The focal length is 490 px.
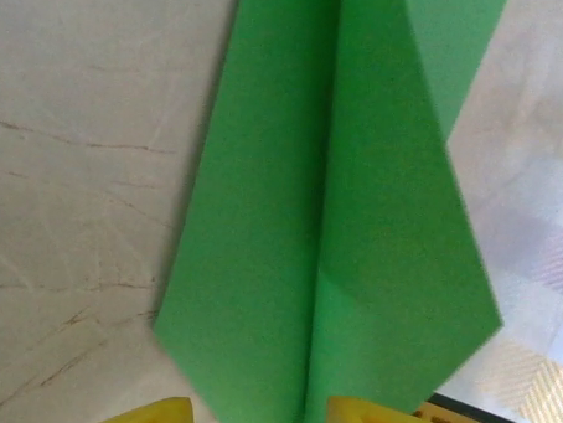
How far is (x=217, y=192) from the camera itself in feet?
0.323

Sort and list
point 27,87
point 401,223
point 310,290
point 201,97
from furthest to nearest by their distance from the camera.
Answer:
1. point 310,290
2. point 401,223
3. point 201,97
4. point 27,87

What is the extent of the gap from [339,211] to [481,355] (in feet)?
0.877

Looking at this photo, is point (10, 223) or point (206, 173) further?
point (206, 173)

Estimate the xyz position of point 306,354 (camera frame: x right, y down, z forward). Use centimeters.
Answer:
(0.7, 4.2, 14.3)

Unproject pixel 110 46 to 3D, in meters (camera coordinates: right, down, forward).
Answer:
(-0.026, -0.025, 0.073)

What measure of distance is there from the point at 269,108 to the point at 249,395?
7.8 cm

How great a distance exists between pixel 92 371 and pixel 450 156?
0.141 m

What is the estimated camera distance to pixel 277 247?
0.386 feet

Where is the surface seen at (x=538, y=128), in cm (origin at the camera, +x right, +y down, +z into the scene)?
(12.5, -4.0, 24.4)

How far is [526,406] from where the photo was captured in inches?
25.66

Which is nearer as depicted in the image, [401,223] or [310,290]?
[401,223]

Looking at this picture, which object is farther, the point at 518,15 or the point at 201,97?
the point at 518,15

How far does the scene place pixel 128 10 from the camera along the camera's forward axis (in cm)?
7.3

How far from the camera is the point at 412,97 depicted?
0.099 m

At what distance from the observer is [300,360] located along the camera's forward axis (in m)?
0.142

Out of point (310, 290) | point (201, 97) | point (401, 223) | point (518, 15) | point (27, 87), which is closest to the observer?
point (27, 87)

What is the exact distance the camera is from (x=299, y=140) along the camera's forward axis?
10.9 centimetres

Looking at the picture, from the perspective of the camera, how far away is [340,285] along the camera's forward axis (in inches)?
4.94

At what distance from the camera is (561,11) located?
0.210m

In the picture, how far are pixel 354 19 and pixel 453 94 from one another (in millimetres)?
74

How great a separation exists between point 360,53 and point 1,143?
0.227 ft

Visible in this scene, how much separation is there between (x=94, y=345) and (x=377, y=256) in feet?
0.212
